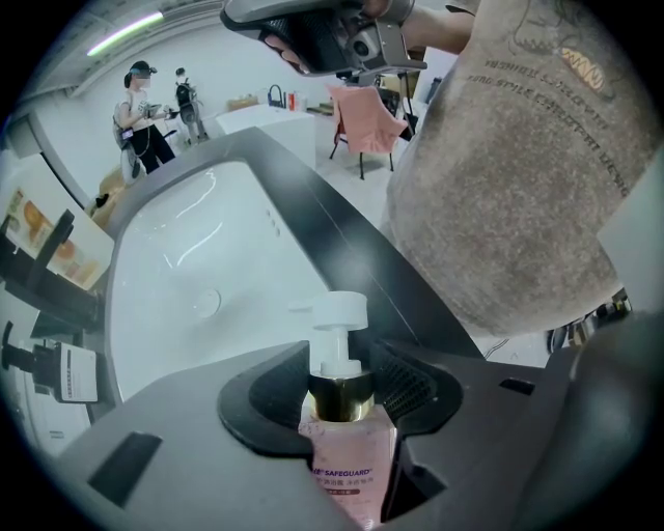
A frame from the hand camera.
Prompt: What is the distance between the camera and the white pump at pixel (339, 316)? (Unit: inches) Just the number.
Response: 3.2

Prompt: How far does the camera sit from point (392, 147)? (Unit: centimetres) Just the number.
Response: 132.9

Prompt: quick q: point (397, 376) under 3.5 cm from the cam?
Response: no

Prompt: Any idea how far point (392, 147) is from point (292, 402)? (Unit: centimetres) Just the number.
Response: 187.6

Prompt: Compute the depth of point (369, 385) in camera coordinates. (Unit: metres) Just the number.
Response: 0.077

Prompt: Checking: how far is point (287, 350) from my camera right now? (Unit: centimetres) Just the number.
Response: 7.7

